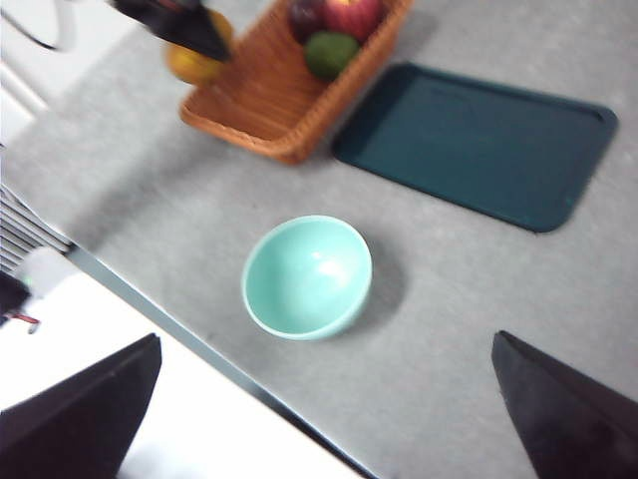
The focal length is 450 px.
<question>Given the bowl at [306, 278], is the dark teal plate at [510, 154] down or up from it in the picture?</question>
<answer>up</answer>
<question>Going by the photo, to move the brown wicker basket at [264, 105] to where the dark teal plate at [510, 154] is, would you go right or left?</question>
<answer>right</answer>
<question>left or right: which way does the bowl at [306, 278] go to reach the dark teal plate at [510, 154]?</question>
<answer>right</answer>
